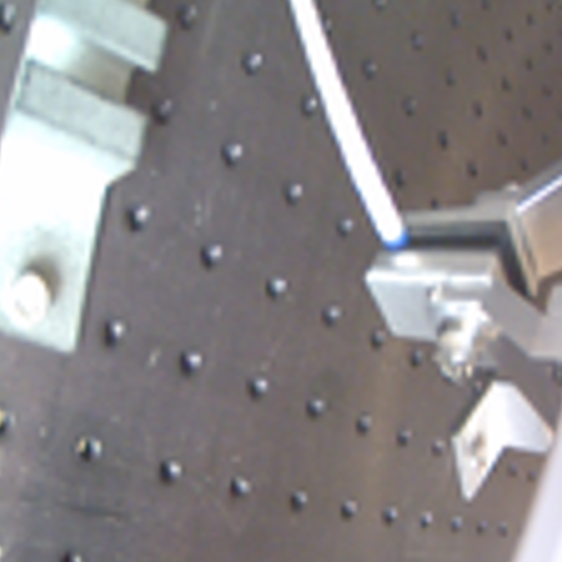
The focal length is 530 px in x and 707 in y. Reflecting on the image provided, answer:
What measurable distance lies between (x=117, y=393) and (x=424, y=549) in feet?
0.473

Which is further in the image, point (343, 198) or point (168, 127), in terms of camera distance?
point (343, 198)

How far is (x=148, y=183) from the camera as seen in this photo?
0.141 m

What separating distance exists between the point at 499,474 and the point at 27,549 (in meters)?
0.219

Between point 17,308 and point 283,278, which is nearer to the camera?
point 17,308

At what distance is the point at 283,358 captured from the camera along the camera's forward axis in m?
0.167

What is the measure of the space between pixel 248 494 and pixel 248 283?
0.162 feet

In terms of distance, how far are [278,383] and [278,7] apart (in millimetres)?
93

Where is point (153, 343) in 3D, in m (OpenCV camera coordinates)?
(-0.035, 0.013, 0.141)

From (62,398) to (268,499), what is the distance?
0.231ft

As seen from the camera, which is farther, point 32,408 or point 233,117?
point 233,117

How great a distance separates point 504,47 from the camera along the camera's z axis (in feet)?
0.845

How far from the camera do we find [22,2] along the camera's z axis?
0.390 ft

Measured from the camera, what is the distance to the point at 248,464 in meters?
0.159

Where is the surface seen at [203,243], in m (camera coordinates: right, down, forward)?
(-0.023, -0.008, 0.151)

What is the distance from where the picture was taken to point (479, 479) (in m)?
0.231

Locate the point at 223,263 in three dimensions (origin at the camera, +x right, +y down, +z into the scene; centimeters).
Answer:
(-1.7, -0.4, 15.5)

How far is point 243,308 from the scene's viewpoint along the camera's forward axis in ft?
0.521

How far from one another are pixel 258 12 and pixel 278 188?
1.73 inches

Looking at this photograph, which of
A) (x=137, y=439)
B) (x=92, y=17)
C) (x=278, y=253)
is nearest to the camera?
(x=92, y=17)

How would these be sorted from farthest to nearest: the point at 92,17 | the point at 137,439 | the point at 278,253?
1. the point at 278,253
2. the point at 137,439
3. the point at 92,17

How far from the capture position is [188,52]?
148 mm

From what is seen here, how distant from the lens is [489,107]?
24.5 centimetres
